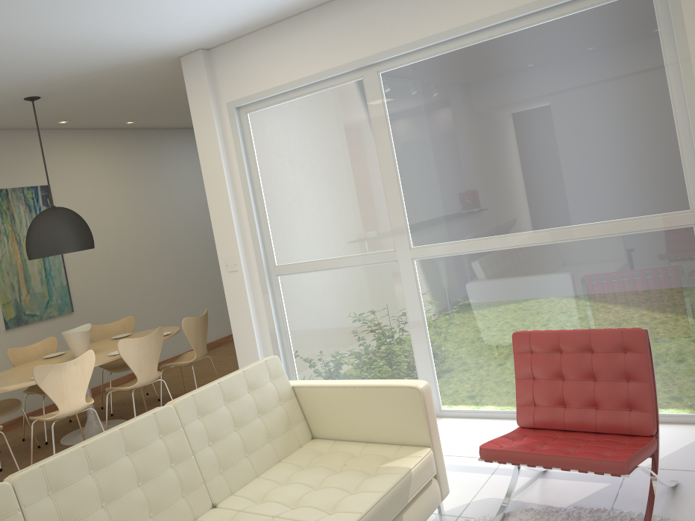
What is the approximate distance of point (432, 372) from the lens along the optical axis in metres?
4.96

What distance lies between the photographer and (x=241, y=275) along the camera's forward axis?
5604 mm

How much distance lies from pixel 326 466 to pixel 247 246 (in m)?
2.72

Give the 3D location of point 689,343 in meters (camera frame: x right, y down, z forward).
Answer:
(2.03, 0.49, 4.01)

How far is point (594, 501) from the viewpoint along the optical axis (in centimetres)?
338

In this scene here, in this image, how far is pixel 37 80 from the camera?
5493mm

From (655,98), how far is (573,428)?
1.97 meters

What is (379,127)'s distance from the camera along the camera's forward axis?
4.84 metres

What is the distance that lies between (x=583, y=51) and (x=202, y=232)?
663cm

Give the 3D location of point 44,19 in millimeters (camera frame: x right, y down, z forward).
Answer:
(-1935, -1540, 4087)

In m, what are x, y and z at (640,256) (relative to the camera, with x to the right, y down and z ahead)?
(1.79, -0.03, 4.06)

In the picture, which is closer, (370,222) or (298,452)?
(298,452)

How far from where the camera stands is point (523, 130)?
4.30m

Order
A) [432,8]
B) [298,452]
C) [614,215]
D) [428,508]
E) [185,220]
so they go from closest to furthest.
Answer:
[428,508] → [298,452] → [614,215] → [432,8] → [185,220]

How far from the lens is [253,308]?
5.66 meters

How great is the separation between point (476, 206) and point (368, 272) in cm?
103

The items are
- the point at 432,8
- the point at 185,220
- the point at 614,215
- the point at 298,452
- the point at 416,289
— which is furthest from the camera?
the point at 185,220

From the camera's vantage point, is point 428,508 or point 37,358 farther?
point 37,358

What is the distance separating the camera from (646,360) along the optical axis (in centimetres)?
326

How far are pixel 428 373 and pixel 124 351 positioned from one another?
8.50 ft

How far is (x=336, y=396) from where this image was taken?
3552mm

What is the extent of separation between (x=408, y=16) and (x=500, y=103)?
90 centimetres

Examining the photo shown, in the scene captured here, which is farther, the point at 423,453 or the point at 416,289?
the point at 416,289
